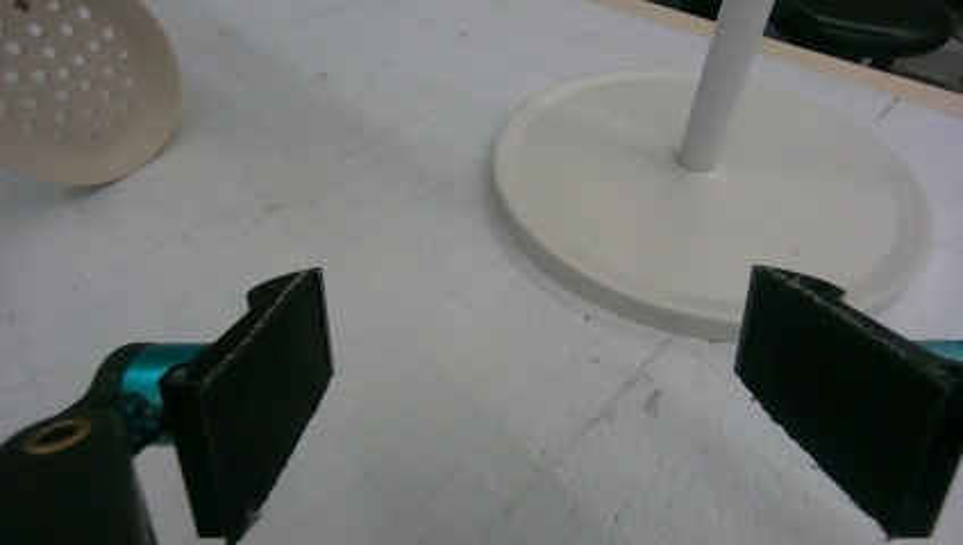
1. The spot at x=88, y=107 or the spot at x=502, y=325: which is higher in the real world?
The spot at x=88, y=107.
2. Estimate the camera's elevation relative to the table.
15.7 centimeters.
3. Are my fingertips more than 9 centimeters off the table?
No.
